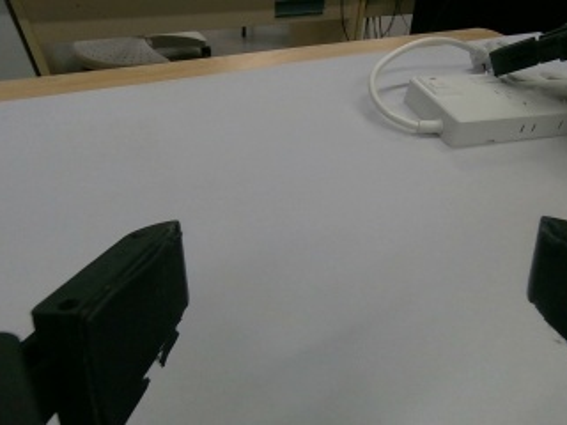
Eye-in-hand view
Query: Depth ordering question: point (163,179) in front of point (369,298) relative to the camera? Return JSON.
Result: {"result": false}
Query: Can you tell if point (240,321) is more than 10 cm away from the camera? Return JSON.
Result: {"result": true}
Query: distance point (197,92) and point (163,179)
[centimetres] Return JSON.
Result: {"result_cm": 13.3}
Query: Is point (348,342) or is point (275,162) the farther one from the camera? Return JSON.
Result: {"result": "point (275,162)"}
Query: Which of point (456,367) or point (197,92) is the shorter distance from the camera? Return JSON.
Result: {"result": "point (456,367)"}
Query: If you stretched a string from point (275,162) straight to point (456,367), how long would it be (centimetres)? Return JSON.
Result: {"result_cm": 18.2}
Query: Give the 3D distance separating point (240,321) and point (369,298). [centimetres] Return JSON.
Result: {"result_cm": 6.7}
